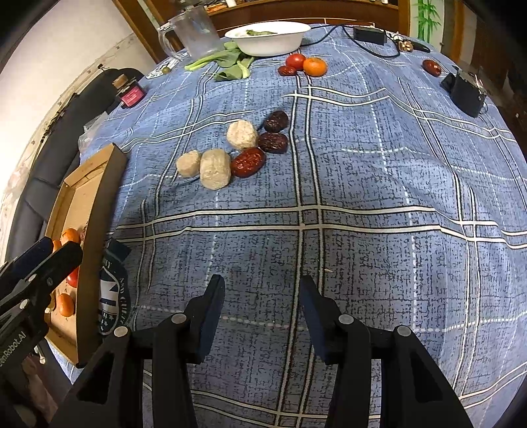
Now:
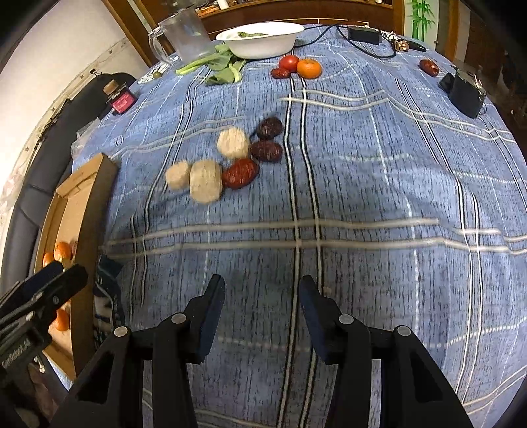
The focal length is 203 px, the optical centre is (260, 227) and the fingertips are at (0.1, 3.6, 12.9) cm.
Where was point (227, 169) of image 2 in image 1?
[235, 158]
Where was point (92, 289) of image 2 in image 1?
[98, 273]
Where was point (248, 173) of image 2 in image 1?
[256, 163]
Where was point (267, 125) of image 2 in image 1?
[274, 119]
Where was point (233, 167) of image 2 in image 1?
[241, 156]
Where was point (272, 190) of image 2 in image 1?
[278, 178]
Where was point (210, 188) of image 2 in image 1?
[219, 175]
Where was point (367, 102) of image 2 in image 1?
[369, 100]
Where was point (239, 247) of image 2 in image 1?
[245, 230]
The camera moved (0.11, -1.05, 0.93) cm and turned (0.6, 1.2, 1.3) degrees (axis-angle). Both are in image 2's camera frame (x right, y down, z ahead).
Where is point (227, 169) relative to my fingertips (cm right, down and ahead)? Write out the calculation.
In image 1: (235, 158)
Lens distortion: small
Corrected for the turn = (235, 158) rotated by (-0.6, -1.2, -1.3) degrees = (229, 161)
Disparity in y = 161 - 169 = -8 px, too small to triangulate
Depth by eye ≈ 16.1 cm
Right of the camera ≈ -2.7 cm
Down from the camera ≈ -4.8 cm
From the fingertips = (right, down, depth) - fingertips = (-2.7, -4.8, 16.1) - (0.1, 3.6, 12.9) = (-2.8, -8.4, 3.2) cm
Would closing now pinch that exact spot? no
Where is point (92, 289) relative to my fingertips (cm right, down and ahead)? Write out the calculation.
In image 1: (98, 273)
Lens distortion: too large to triangulate
Depth by eye ≈ 17.0 cm
Right of the camera ≈ -20.0 cm
Down from the camera ≈ 7.4 cm
From the fingertips = (right, down, depth) - fingertips = (-20.0, 7.4, 17.0) - (0.1, 3.6, 12.9) = (-20.1, 3.8, 4.1) cm
Would closing now pinch that exact spot? no
